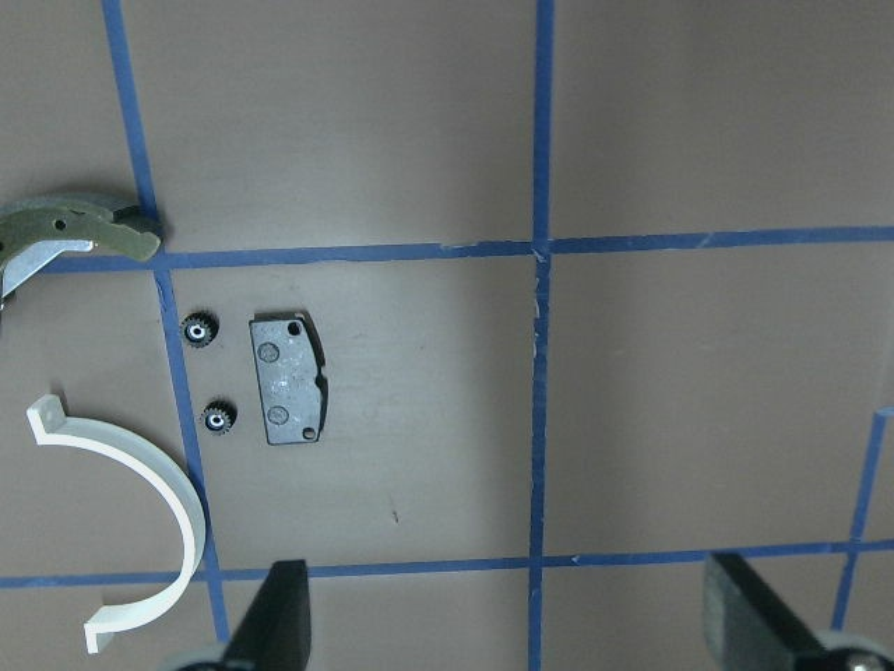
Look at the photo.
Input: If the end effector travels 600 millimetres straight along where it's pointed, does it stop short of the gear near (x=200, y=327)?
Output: no
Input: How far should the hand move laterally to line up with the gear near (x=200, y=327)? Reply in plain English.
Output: Roughly 174 millimetres to the left.
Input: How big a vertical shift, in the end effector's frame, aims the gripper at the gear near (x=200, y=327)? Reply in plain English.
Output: Jog 35 millimetres up.
